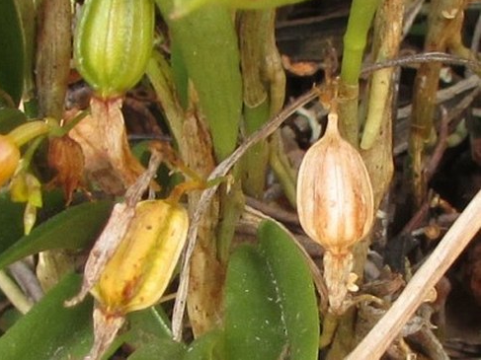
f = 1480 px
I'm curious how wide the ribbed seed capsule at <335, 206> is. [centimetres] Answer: 1.1 cm
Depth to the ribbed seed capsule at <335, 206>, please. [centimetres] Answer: Roughly 22.0 cm.
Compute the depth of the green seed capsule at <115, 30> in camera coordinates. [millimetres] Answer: About 209 mm.
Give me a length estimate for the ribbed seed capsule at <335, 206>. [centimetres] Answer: I'd put the ribbed seed capsule at <335, 206> at 3.0 cm.
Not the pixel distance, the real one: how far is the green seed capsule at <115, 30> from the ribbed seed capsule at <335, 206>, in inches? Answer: Roughly 1.7 in in a straight line.
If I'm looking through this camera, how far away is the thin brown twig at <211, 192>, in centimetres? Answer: I'd estimate 23.9 cm.
